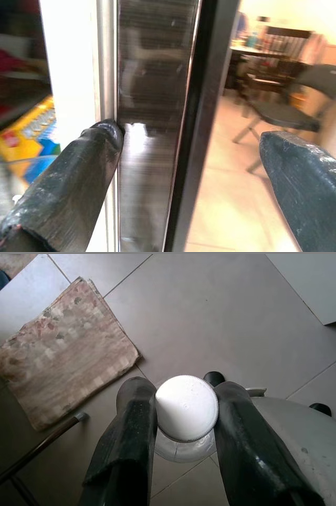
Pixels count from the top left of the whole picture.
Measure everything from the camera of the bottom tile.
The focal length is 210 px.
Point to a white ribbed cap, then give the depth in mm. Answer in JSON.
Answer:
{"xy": [187, 407], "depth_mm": 85}

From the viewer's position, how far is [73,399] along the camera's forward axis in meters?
0.678

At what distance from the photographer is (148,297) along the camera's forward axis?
25.45 inches

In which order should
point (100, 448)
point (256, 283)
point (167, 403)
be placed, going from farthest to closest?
point (256, 283), point (167, 403), point (100, 448)

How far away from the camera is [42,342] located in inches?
26.69

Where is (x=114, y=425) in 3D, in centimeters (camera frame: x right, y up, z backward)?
(-1.7, -1.4, -6.7)

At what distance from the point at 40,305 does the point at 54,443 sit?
0.451 metres

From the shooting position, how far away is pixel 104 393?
67.6 cm

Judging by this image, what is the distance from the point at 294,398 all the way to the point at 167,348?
1.331 ft

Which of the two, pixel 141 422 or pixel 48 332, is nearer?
pixel 141 422

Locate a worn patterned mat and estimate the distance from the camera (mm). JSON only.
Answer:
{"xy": [63, 353], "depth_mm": 676}

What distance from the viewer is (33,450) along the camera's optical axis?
592mm

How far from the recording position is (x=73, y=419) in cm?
65.1

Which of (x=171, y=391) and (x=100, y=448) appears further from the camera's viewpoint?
(x=171, y=391)

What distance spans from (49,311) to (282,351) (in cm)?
72.6

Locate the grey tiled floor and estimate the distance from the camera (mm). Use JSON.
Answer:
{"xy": [220, 322], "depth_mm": 632}

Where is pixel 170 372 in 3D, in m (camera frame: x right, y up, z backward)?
(0.001, 0.020, -0.654)

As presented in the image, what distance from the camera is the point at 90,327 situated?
0.663 meters

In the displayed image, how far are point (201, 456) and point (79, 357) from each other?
649 millimetres

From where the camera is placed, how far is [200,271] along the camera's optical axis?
2.056 feet
